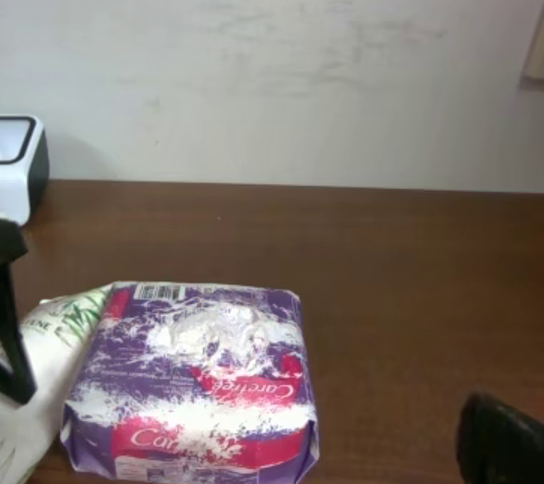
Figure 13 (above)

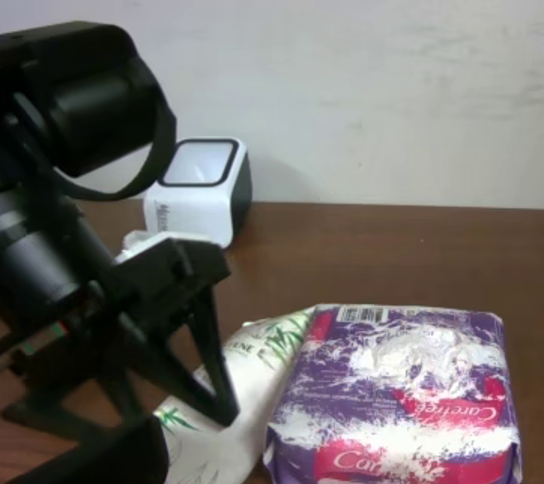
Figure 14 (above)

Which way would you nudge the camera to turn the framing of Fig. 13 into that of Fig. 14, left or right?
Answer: left
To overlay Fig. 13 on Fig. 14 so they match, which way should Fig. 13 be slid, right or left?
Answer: right
